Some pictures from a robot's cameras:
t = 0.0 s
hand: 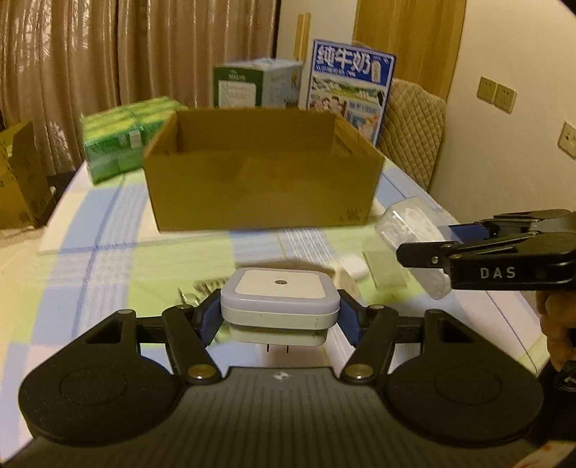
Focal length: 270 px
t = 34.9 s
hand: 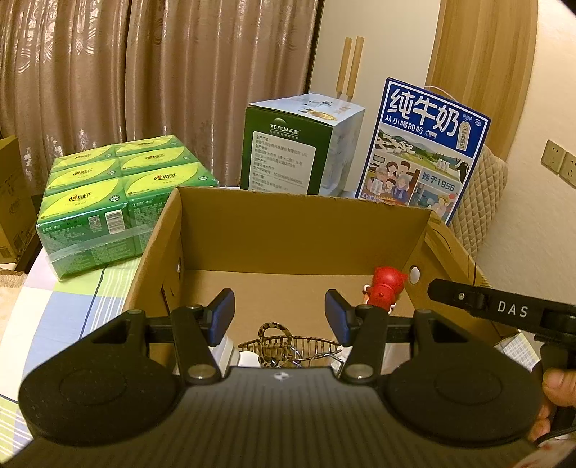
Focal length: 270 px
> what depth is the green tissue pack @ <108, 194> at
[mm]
302 mm.
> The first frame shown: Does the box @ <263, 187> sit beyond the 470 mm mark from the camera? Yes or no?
No
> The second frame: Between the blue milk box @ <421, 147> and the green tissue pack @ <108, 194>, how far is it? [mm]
I'd say 545 mm.
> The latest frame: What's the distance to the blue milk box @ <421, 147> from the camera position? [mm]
It's about 466 mm away.
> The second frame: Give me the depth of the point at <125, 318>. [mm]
Looks like 84 mm.
